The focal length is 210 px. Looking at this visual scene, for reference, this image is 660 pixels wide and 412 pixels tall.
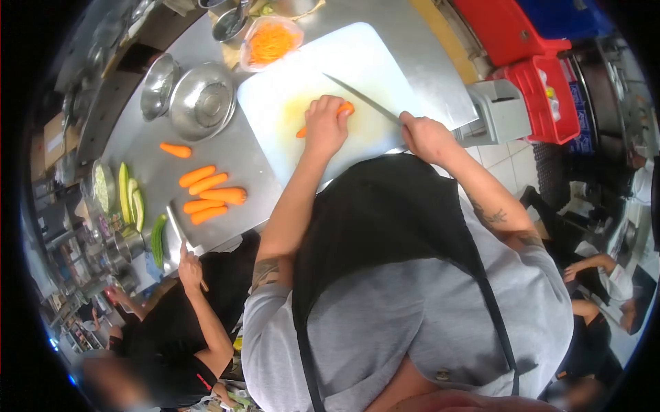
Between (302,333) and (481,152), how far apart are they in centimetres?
154.9

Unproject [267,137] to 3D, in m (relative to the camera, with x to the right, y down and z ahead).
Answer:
(-0.192, -0.163, 0.479)

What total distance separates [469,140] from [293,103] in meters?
1.031

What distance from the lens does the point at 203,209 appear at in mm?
540

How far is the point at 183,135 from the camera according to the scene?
47.4 centimetres

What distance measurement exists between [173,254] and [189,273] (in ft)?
0.698

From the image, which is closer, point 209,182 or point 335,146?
point 335,146

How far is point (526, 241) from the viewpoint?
25.5cm

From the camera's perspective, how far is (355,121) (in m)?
0.474

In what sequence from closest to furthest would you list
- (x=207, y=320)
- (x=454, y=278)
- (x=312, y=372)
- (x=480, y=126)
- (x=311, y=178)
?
1. (x=312, y=372)
2. (x=454, y=278)
3. (x=311, y=178)
4. (x=207, y=320)
5. (x=480, y=126)

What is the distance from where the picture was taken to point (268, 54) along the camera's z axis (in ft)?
1.293

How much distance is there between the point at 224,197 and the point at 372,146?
0.416 meters

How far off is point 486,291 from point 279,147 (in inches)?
19.51

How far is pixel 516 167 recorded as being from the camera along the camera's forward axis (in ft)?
4.070

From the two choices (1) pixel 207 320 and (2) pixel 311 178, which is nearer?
(2) pixel 311 178

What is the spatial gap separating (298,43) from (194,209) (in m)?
0.564

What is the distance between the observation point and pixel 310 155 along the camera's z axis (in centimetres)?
40.4

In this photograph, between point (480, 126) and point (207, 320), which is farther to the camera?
point (480, 126)

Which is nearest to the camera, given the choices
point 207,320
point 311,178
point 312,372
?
point 312,372

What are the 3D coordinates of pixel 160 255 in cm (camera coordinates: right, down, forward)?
(-74.1, 20.7, 58.4)

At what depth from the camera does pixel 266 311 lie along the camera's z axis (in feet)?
0.798

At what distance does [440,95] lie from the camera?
454 mm

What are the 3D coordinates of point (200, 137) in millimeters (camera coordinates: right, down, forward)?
(-419, -191, 484)
